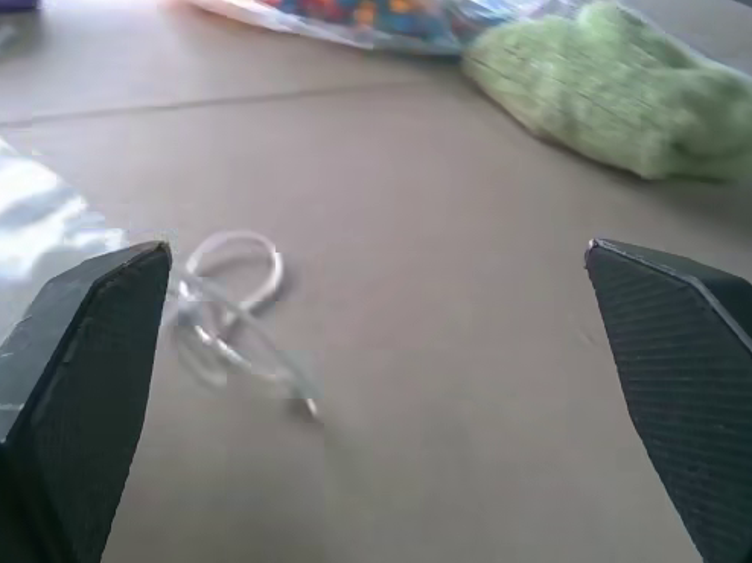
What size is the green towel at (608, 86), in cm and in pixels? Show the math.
Real size ≈ 14.8 cm
Edges: (500, 27), (749, 165)
Size in the image = √((749 - 500)² + (165 - 27)²) = 285 px
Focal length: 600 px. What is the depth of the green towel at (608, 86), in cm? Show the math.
Depth = focal length × real size / size in the image = 600 × 14.8 / 285 = 31.2 cm
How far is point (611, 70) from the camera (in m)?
0.293
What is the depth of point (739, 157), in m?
0.277
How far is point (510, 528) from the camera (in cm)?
13.3
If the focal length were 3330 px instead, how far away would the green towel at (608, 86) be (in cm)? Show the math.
Depth = focal length × real size / size in the image = 3330 × 14.8 / 285 = 172.9 cm
